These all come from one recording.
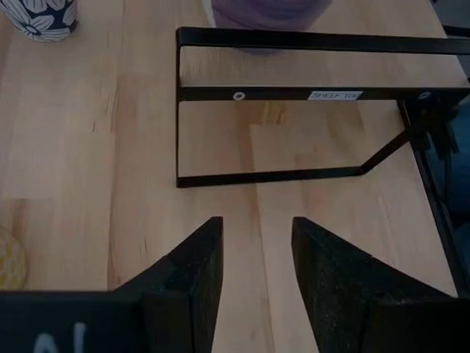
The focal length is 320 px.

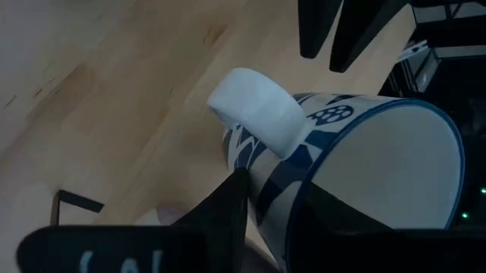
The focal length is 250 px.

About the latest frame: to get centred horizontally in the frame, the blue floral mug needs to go left.
